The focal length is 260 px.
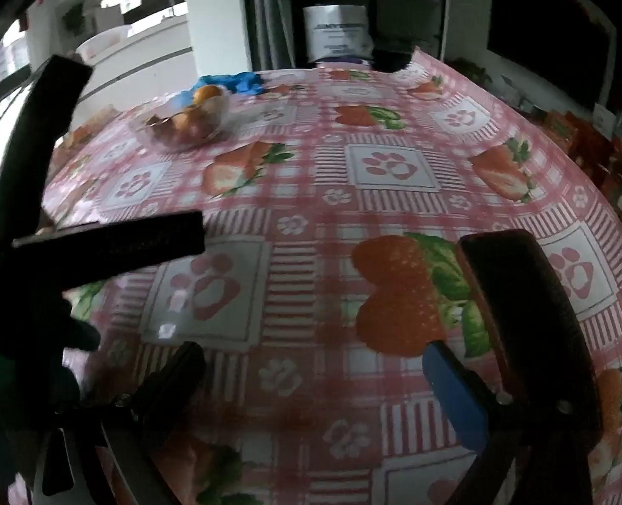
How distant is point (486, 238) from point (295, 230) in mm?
126

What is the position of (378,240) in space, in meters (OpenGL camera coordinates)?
(0.042, 0.008, -0.157)

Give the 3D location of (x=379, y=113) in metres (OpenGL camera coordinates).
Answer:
(0.088, 0.183, -0.295)

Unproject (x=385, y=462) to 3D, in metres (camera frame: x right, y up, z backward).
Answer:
(0.032, -0.088, -0.079)

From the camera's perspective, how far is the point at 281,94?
364 mm

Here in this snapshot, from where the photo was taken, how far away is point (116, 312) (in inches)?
5.09

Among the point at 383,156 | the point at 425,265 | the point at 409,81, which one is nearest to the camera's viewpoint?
the point at 425,265

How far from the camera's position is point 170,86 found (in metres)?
1.09

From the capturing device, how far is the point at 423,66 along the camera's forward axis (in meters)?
0.38

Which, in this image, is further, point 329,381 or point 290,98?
point 290,98

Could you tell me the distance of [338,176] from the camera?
0.20 metres

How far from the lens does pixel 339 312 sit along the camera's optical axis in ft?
0.42

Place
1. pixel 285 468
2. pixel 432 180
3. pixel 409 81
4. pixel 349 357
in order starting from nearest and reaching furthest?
pixel 285 468
pixel 349 357
pixel 432 180
pixel 409 81

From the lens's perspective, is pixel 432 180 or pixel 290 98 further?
pixel 290 98

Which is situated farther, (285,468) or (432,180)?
(432,180)

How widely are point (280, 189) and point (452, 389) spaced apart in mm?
171

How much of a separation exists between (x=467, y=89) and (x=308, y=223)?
323 millimetres

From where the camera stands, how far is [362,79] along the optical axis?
427 mm

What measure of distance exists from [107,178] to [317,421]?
35.1 cm

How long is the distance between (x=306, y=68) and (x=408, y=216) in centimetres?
127.7

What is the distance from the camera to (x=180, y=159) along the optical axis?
245 mm

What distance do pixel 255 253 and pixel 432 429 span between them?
0.14 meters

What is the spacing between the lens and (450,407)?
7.3cm
